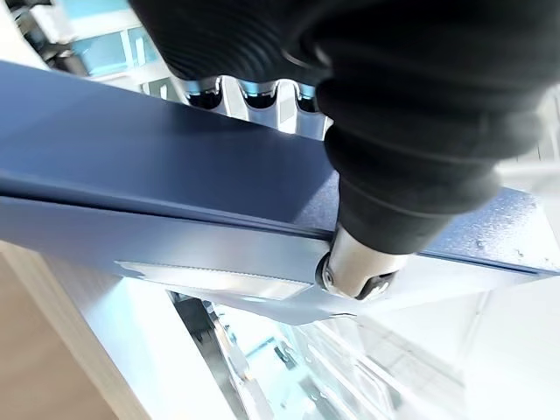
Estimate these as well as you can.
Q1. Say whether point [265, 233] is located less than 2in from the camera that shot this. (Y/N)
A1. N

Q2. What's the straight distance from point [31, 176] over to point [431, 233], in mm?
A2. 118mm

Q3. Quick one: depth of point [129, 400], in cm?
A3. 17.5cm

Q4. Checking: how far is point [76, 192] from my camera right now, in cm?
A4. 8.6cm

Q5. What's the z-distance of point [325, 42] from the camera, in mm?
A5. 50mm

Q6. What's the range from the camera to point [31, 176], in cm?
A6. 8.3cm

